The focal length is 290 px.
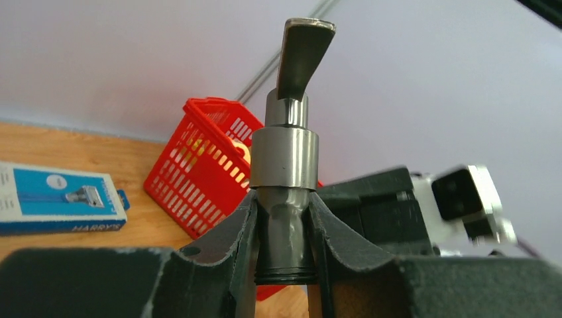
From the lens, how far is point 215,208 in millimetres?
605

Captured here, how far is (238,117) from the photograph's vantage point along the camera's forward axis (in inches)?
33.33

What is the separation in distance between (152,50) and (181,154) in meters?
0.25

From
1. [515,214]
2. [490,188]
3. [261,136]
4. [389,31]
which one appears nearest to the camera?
[261,136]

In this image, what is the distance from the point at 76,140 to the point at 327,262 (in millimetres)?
712

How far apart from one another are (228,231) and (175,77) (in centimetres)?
74.1

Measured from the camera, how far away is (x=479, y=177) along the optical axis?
0.742ft

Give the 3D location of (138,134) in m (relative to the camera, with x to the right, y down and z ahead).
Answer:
(-0.405, -0.074, 0.781)

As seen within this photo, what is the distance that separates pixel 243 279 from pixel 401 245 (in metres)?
0.19

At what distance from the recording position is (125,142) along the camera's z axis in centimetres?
73.1

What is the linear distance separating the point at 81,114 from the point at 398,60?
82.8 centimetres

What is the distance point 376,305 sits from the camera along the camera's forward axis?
0.04 m

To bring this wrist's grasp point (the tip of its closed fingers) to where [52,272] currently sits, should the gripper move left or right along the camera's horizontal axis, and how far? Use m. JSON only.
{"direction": "left", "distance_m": 0.025}

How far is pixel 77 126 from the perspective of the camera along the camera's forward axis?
643mm

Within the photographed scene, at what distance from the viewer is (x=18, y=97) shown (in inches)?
20.70

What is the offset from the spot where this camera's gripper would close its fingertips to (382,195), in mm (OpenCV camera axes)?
(81, 10, 87)

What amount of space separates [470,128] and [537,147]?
15.1 cm

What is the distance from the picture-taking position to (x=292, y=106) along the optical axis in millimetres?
122

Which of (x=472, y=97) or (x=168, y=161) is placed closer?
(x=168, y=161)

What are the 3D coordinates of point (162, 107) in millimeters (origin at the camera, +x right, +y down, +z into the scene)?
(-341, -149, 785)

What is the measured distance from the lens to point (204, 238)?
0.282ft

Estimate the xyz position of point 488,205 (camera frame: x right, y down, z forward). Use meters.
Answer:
(0.155, 0.033, 0.217)

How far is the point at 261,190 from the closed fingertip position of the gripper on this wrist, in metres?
0.03

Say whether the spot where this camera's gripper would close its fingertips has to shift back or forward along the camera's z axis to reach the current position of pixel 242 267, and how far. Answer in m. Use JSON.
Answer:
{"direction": "back", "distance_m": 0.070}

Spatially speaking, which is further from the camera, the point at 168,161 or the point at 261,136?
the point at 168,161

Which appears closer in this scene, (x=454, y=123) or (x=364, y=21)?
(x=454, y=123)

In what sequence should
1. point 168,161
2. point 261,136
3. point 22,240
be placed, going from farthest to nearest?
1. point 168,161
2. point 22,240
3. point 261,136
